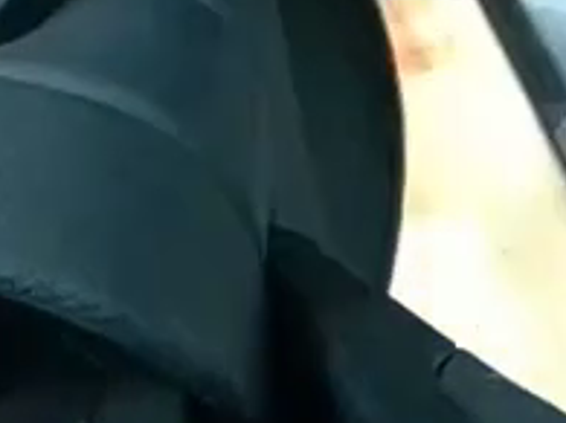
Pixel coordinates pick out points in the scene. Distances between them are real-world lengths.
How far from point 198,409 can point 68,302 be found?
1.3cm

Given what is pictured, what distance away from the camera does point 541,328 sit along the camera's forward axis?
0.38 meters

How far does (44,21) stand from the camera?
4.12 inches

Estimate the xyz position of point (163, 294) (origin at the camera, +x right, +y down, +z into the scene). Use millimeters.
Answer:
(-10, 7, 82)

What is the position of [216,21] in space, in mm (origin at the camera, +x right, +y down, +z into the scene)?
(-8, -23, 114)

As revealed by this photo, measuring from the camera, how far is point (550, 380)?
367 mm

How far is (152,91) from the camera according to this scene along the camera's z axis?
3.94 inches

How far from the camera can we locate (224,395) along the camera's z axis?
0.08 m

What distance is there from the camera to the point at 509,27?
1.482 ft

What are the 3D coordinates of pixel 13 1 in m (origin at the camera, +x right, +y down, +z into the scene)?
(-0.030, -0.023, 0.101)

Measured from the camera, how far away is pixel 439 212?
1.286ft

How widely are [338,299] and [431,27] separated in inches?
14.79

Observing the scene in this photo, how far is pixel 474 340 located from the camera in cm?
36.8

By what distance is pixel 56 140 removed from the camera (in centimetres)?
8.8
